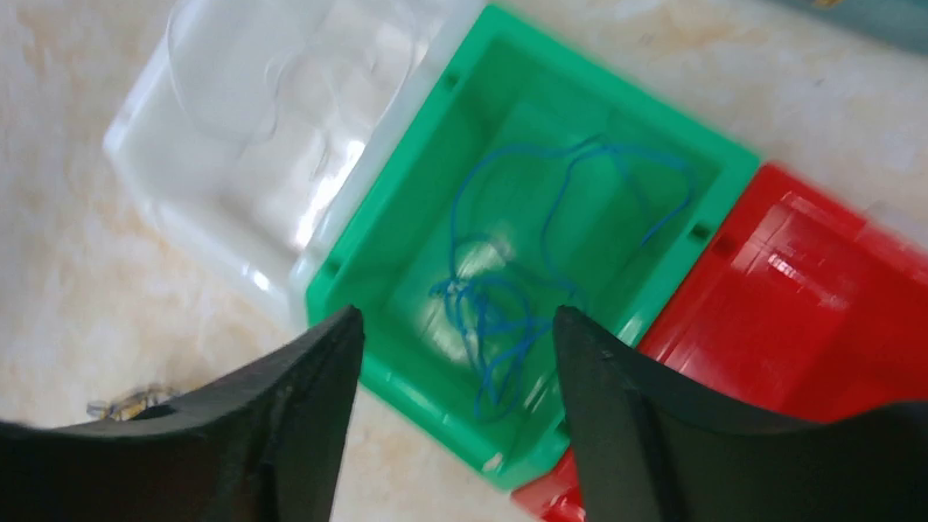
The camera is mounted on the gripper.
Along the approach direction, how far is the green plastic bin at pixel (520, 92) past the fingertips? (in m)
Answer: Estimated 0.14 metres.
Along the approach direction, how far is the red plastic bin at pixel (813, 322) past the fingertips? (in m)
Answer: Estimated 0.05 metres.
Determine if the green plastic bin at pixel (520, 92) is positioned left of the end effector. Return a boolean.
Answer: false
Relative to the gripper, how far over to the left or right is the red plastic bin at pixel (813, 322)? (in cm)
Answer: 17 centimetres to the right to line up with the red plastic bin at pixel (813, 322).
